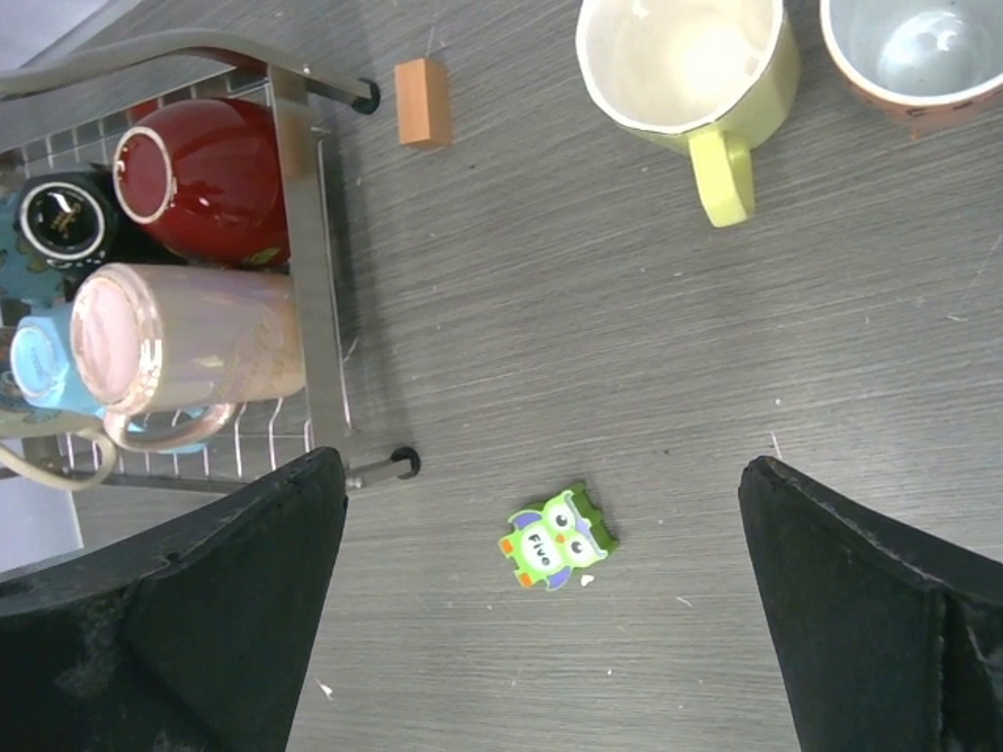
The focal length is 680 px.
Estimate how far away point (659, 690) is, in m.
0.433
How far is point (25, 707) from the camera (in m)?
0.059
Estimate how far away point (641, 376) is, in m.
0.412
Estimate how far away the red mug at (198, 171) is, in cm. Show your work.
Physical size ≈ 9.5 cm
Edge pixels: (196, 99), (202, 257)
Size in pixels = √((202 - 196)² + (257 - 99)²) = 158 px
Distance = focal length × physical size / size in pixels = 680 × 9.5 / 158 = 40.9 cm
